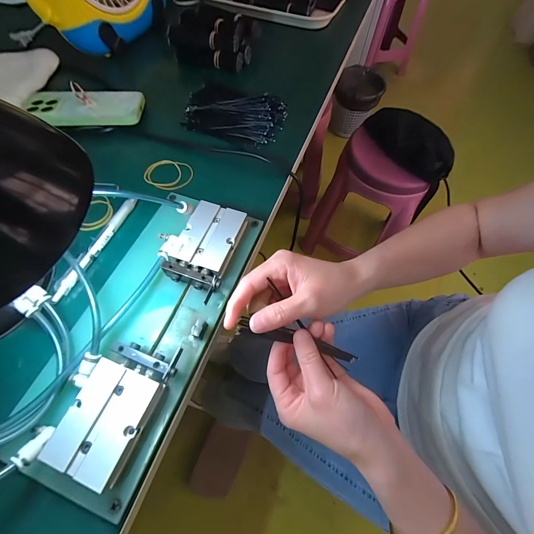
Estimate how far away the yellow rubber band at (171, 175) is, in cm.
35.7
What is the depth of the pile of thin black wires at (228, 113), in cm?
39.7
